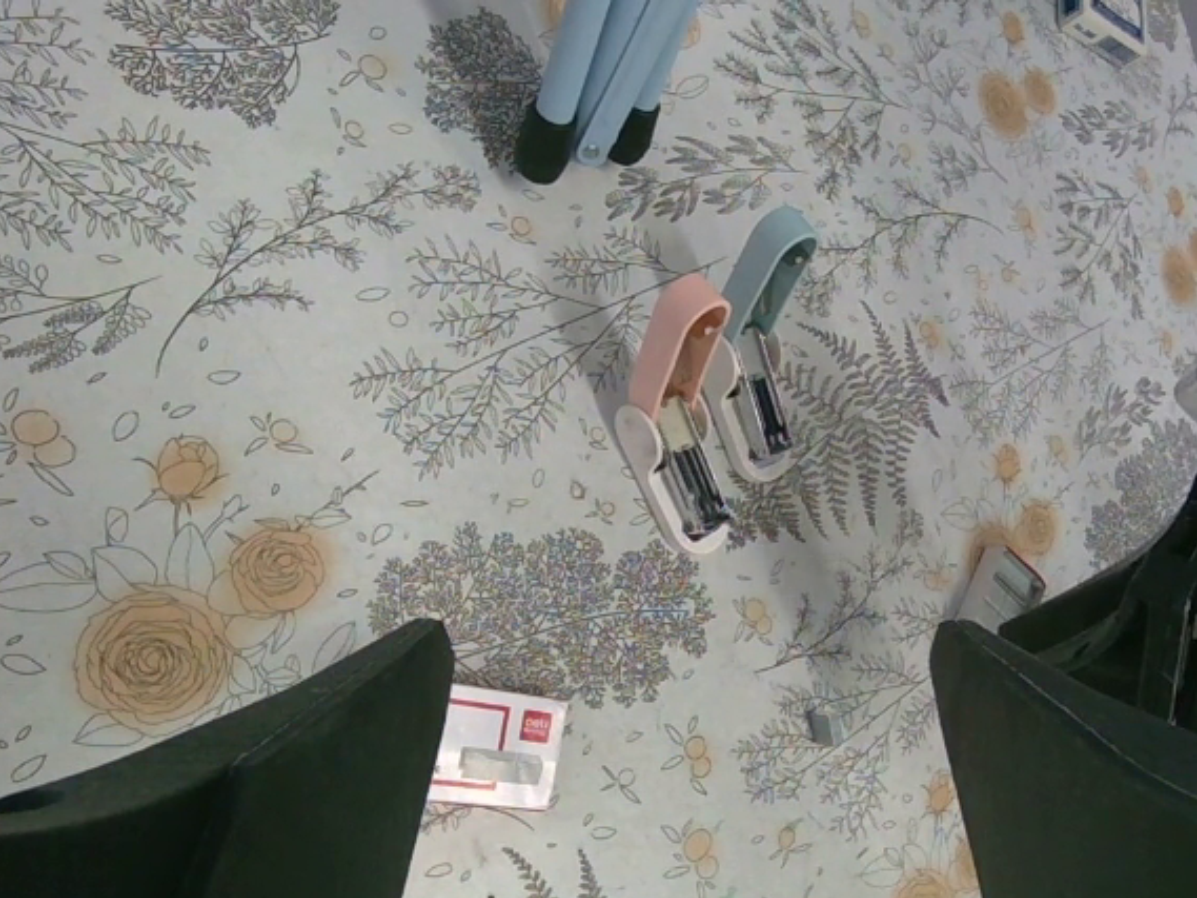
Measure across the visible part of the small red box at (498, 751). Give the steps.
Actual size ≈ 3.6 cm
Edge pixels: (490, 805), (508, 693)
Size in pixels = √((508 - 490)² + (805 - 693)²) = 113 px
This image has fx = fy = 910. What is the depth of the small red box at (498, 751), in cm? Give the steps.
Distance = focal length × actual size / size in pixels = 910 × 3.6 / 113 = 29.0 cm
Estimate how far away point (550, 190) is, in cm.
34.7
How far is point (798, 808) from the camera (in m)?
0.375
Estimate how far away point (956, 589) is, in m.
0.443
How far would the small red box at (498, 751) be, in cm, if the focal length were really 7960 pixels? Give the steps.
Distance = focal length × actual size / size in pixels = 7960 × 3.6 / 113 = 253.6 cm
